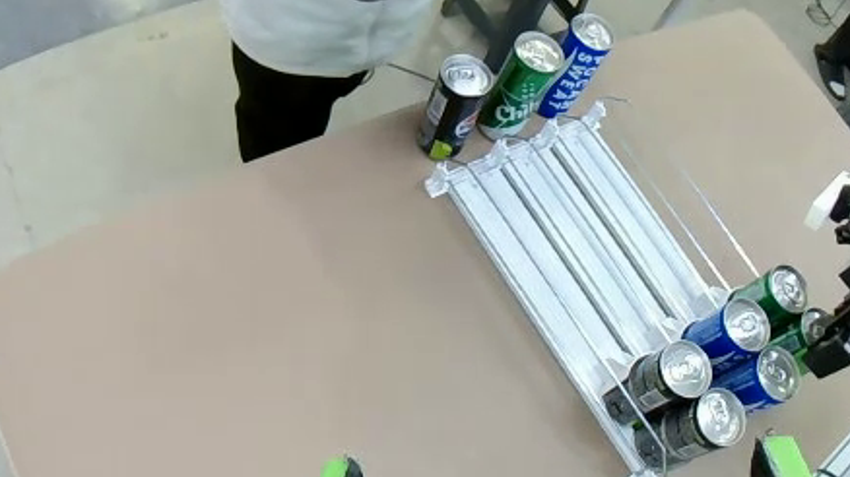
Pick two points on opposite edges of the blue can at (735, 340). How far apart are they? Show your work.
Physical size ~ 5.2 cm
Endpoints: (716, 312), (747, 359)
Size in pixels = sqrt((747 - 716)**2 + (359 - 312)**2) = 56 px
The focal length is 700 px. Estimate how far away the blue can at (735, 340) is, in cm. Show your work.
Distance from the camera = focal length * physical size / size in pixels = 700 * 5.2 / 56 = 65.0 cm
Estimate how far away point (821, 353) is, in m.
0.56
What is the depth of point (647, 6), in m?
2.44
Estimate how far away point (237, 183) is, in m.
0.65
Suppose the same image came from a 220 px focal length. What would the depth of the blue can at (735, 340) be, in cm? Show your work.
Distance from the camera = focal length * physical size / size in pixels = 220 * 5.2 / 56 = 20.4 cm
